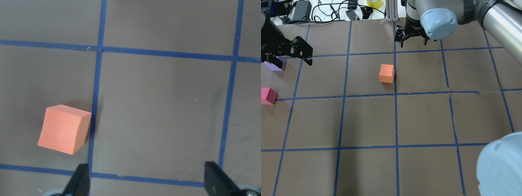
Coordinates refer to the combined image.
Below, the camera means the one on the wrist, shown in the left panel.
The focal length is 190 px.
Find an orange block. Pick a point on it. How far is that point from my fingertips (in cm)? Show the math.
Where the fingertips would meet: at (145, 167), depth ≈ 16.0 cm
Orange block: at (64, 129), depth ≈ 29.3 cm
Forward = object depth - fingertip depth = 29.3 - 16.0 = 13.3 cm
Right of the fingertips ≈ -11.5 cm
Down from the fingertips ≈ -1.0 cm
Total distance = sqrt(forward^2 + right^2 + down^2) = sqrt(13.3^2 + (-11.5)^2 + (-1.0)^2) = 17.6 cm
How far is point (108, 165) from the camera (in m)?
0.359
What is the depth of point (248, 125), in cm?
34.4
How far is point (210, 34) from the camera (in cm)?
33.5
